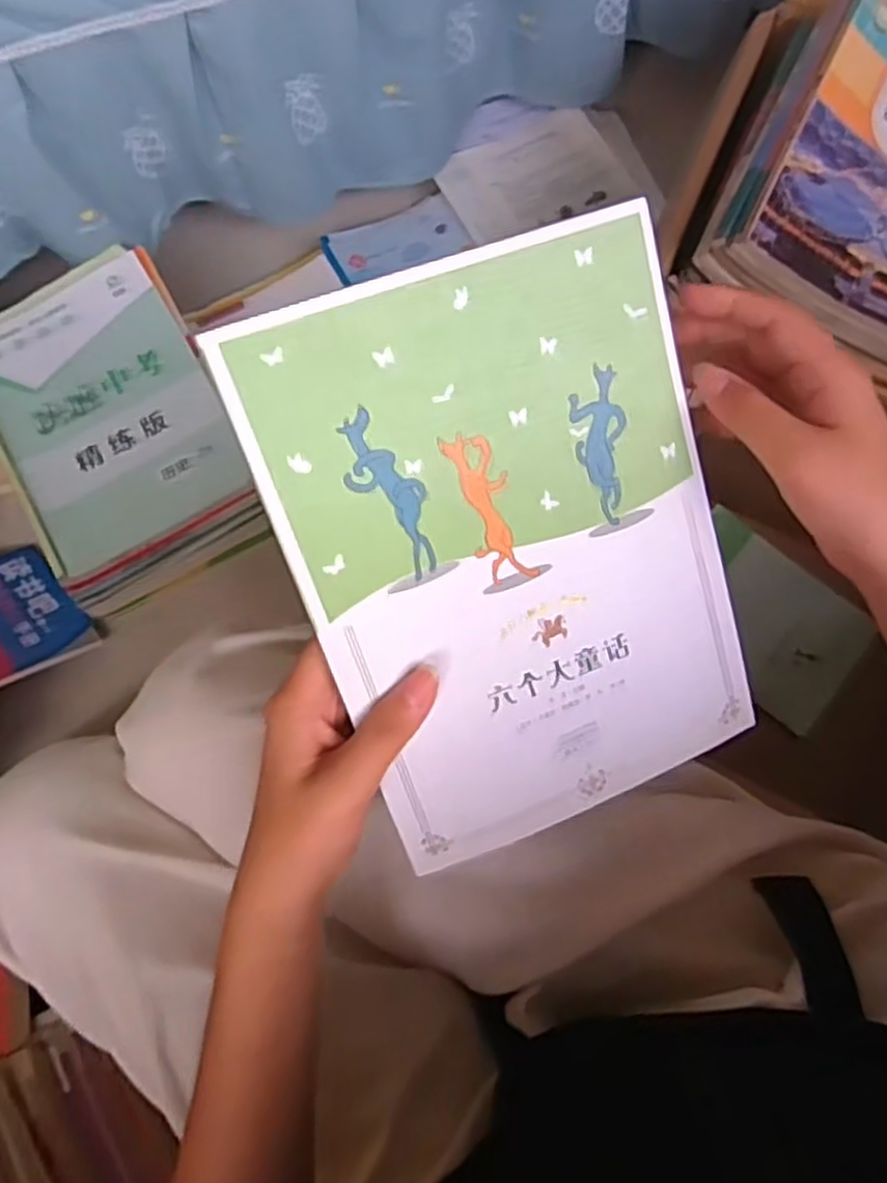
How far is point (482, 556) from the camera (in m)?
0.315
